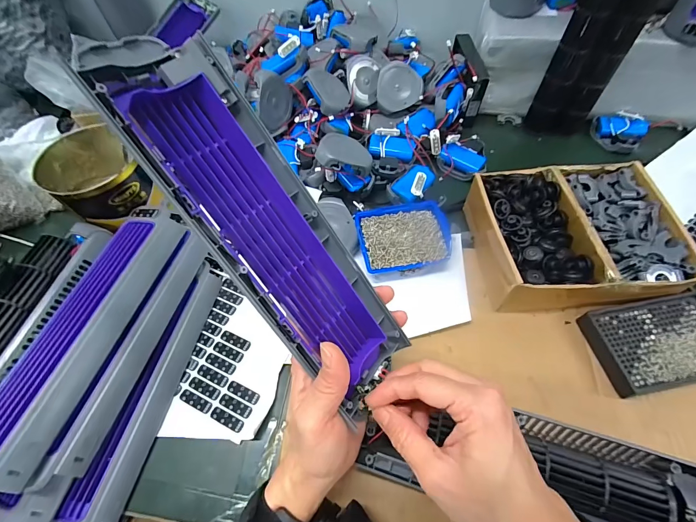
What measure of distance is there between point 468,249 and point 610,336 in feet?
0.583

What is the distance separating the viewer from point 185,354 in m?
0.387

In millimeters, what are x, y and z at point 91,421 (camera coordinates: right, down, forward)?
(-228, 143, 302)

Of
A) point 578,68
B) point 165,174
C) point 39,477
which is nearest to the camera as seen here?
point 165,174

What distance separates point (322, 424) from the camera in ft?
0.689

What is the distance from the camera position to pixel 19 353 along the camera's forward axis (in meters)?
0.321

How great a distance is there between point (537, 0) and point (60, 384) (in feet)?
2.533

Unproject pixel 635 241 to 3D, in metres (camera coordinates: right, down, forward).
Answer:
(0.325, -0.022, 0.382)

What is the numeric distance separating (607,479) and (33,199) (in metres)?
0.752

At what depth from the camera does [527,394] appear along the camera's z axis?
359 mm

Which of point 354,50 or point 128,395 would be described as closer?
point 128,395

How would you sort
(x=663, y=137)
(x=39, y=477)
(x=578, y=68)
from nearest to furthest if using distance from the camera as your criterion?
(x=39, y=477)
(x=578, y=68)
(x=663, y=137)

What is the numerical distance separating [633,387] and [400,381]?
0.889 feet

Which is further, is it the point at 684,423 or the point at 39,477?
the point at 684,423

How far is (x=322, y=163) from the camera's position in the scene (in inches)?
17.87

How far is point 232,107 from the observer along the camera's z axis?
22.8 cm

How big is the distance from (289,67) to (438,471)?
543mm

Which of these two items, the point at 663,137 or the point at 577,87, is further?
the point at 663,137

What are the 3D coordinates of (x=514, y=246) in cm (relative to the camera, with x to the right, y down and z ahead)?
(19.9, -1.7, 40.4)

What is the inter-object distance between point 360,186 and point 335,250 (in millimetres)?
238

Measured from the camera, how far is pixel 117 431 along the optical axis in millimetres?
324

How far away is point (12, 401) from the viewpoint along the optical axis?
29.9 centimetres

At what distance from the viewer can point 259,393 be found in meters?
0.365
